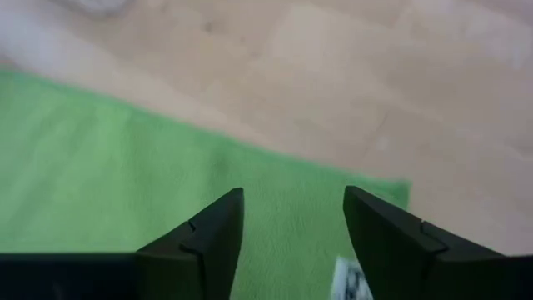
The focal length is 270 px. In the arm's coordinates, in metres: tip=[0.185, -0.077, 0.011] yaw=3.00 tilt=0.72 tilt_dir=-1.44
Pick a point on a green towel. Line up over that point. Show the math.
Green towel: pixel (113, 170)
Going straight down, the gripper lands at: (301, 206)
Gap right in the image ≈ -0.115 m
Gap up in the image ≈ 0.025 m
Image right, in the arm's axes = (cos(yaw), sin(yaw)) = (cos(3.00), sin(3.00)) = (-0.990, 0.141)
Image up, in the arm's axes = (-sin(yaw), cos(yaw)) = (-0.141, -0.990)
Move = gap right × image right + gap up × image up = -0.115 × (-0.990, 0.141) + 0.025 × (-0.141, -0.990) = (0.110, -0.041) m
Target = tip + move = (0.185, -0.077) + (0.110, -0.041) = (0.295, -0.118) m
Distance to move = √(0.110² + (-0.041)²) = 0.117 m
Lined up already (within 0.02 m)? 0.117 ≥ 0.02, so no
